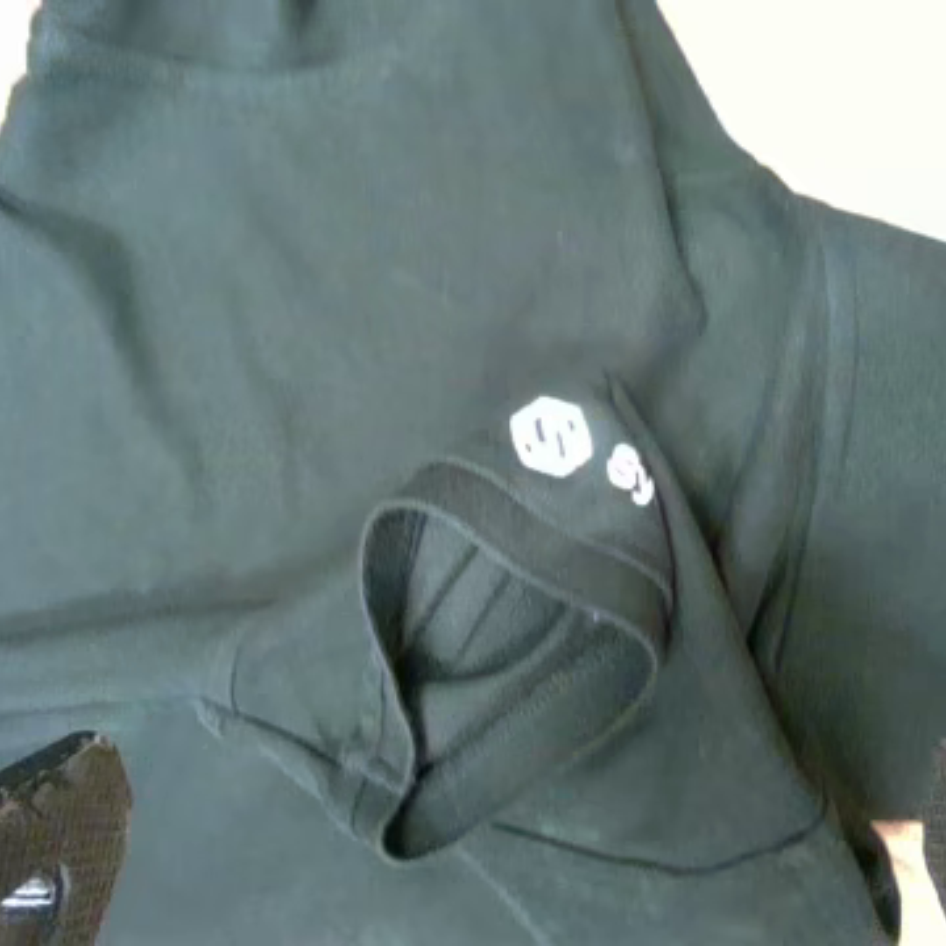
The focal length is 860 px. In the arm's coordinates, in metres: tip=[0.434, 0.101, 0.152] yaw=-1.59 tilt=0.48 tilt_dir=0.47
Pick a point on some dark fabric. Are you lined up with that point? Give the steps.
Dark fabric: pixel (119, 495)
Spot straight below the gripper: (647, 600)
Gap right in the picture ≈ -0.183 m
Gap up in the picture ≈ 0.024 m
Picture right, in the arm's axes = (cos(yaw), sin(yaw)) = (cos(-1.59), sin(-1.59)) = (-0.019, -1.000)
Picture up, in the arm's axes = (-sin(yaw), cos(yaw)) = (1.000, -0.019)
Move = gap right · picture right + gap up · picture up = -0.183 · (-0.019, -1.000) + 0.024 · (1.000, -0.019) = (0.027, 0.183) m
New position = tip + move = (0.434, 0.101) + (0.027, 0.183) = (0.461, 0.284) m
Distance to move = √(0.027² + 0.183²) = 0.185 m
Lined up (within 0.02 m)? 0.185 ≥ 0.02, so no
